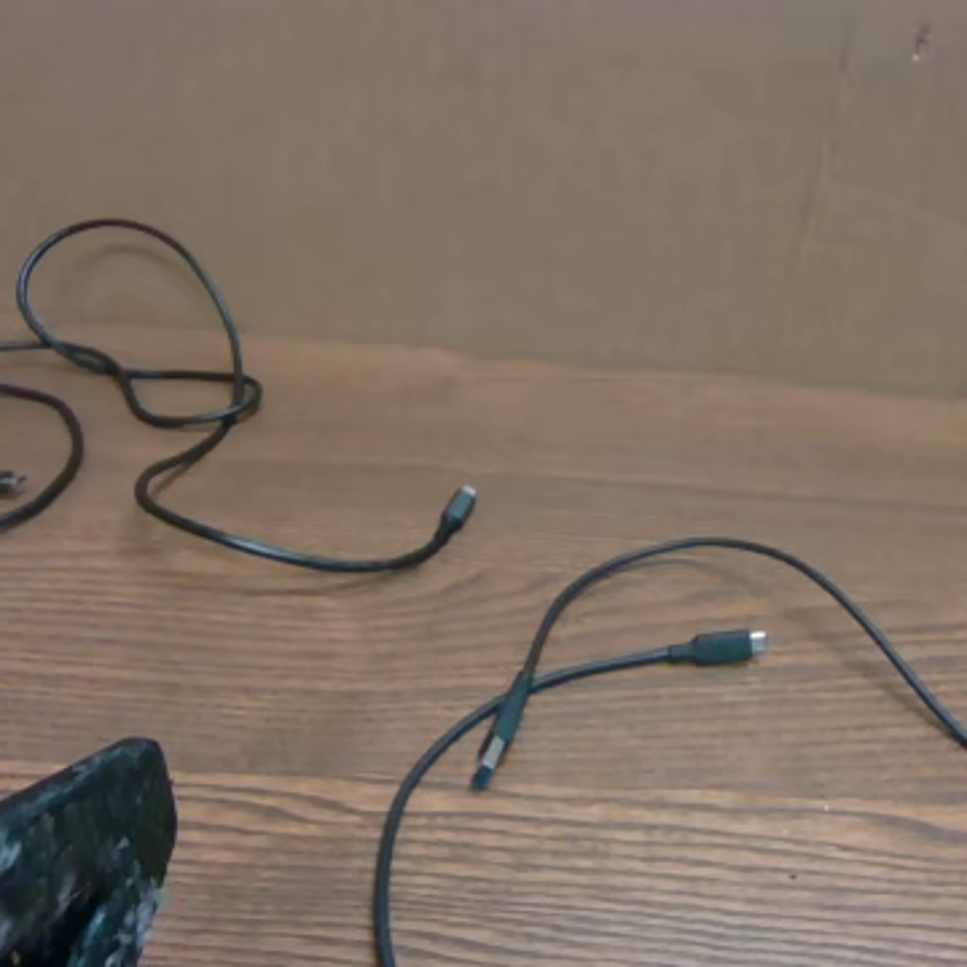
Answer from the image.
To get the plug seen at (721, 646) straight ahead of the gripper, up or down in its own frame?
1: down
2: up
1

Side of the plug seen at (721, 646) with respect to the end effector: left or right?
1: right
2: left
1

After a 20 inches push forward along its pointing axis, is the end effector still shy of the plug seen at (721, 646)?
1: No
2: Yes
1

